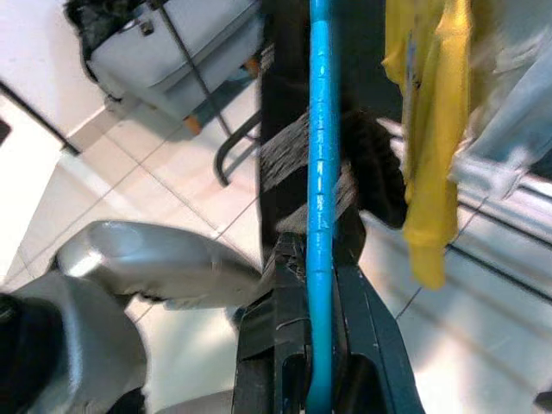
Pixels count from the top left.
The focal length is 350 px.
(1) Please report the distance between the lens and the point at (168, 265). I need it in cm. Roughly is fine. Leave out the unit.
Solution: 40
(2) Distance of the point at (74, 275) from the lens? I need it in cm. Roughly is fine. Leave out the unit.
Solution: 33
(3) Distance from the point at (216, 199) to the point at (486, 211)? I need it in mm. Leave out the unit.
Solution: 795
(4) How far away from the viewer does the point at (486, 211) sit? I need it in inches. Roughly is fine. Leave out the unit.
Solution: 33
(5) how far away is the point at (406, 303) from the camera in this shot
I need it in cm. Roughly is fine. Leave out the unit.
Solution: 81
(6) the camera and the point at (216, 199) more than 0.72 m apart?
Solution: Yes.
